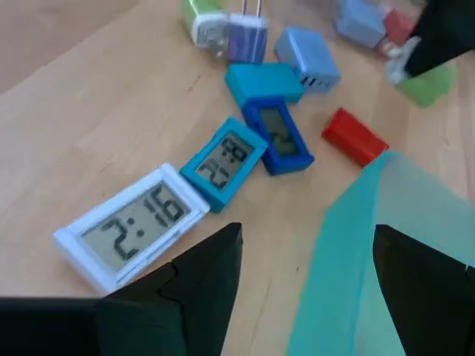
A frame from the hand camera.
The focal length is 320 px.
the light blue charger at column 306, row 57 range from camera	29.0 cm.
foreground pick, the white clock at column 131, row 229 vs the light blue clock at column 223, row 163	The white clock.
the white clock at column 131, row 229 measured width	3.6 cm.
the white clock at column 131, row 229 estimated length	6.4 cm.
